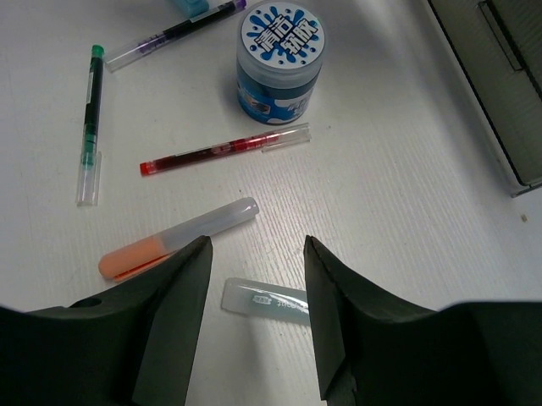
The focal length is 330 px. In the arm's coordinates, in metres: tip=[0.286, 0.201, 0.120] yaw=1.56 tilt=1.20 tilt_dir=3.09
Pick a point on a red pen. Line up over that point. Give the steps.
Red pen: at (296, 134)
Going straight down, the gripper lands at: (246, 273)
Offset right in the picture ≈ 0.039 m
Offset up in the picture ≈ 0.115 m
Picture right, in the arm's axes = (cos(yaw), sin(yaw)) = (cos(1.56), sin(1.56)) = (0.011, 1.000)
Picture up, in the arm's axes = (-sin(yaw), cos(yaw)) = (-1.000, 0.011)
Move = offset right * picture right + offset up * picture up = 0.039 * (0.011, 1.000) + 0.115 * (-1.000, 0.011) = (-0.115, 0.040) m
Goal = tip + move = (0.286, 0.201) + (-0.115, 0.040) = (0.171, 0.241) m
Distance to move = sqrt((-0.115)^2 + 0.040^2) = 0.122 m
Lined up before the move (within 0.02 m)? 0.122 >= 0.02, so no
